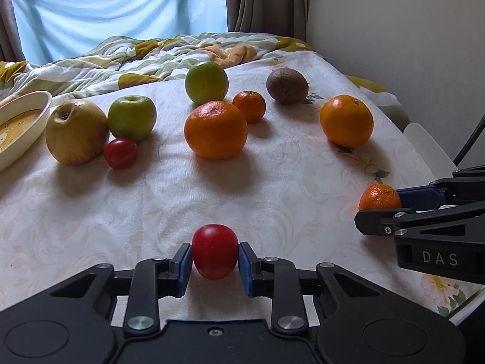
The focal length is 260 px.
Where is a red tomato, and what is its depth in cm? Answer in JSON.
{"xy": [215, 250], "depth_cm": 13.6}
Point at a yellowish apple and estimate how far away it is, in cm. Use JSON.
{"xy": [76, 132], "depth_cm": 20.6}
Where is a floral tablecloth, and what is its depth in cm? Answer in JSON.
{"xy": [79, 226], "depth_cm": 18.5}
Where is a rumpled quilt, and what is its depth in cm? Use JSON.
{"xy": [154, 51], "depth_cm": 95.2}
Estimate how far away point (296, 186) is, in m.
0.202
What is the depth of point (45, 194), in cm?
21.0
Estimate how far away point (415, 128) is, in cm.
20.6
